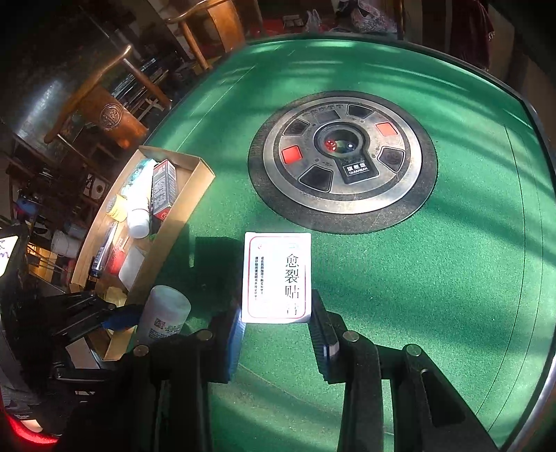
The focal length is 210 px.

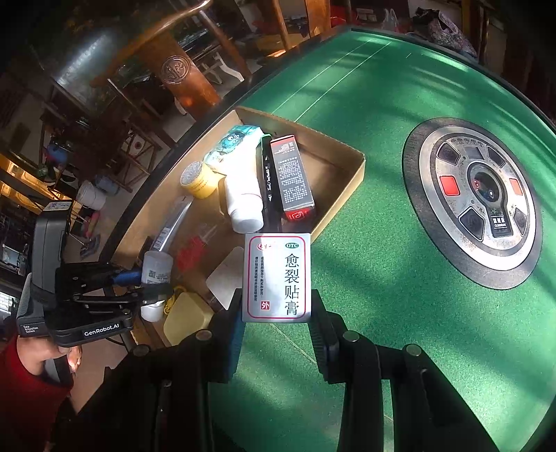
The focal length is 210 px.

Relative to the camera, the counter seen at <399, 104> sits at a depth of 22.0 centimetres.
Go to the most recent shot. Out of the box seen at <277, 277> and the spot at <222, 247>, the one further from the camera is the spot at <222, 247>.
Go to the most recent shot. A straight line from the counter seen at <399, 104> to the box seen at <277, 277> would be 30.0 centimetres long.
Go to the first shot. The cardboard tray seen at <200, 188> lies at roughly 24.7 centimetres from the camera.
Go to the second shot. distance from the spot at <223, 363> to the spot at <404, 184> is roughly 22.0 centimetres
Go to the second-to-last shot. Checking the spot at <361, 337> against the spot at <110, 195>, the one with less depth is the spot at <361, 337>.
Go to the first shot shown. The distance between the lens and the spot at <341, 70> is 28.0 centimetres.
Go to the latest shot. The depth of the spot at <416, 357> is 5.8 centimetres.
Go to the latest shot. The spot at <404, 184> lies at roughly 18.7 centimetres from the camera.
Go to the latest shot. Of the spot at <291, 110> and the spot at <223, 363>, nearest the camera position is the spot at <223, 363>.
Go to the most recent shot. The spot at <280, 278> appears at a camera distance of 10.1 centimetres.
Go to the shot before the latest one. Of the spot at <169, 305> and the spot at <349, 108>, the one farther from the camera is the spot at <349, 108>.
